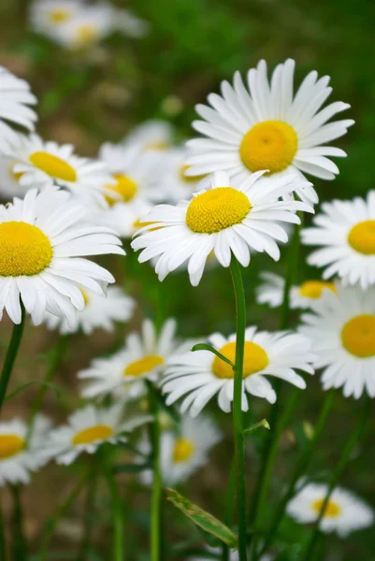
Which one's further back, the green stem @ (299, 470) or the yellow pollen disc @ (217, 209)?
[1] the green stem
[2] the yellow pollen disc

[1]

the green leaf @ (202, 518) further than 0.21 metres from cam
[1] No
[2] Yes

[2]

